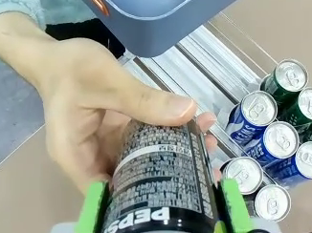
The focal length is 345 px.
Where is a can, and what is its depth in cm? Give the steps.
Position in the image: (159, 187)
Edges: (102, 217), (218, 213)
Span in pixels = sqrt((218 - 102)**2 + (217 - 213)**2) = 116 px
True span ~ 4.1 cm
Distance from the camera = focal length * true span / span in pixels = 345 * 4.1 / 116 = 12.2 cm
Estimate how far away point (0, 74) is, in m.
1.568
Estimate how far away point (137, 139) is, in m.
0.162
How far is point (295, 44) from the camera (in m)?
0.658
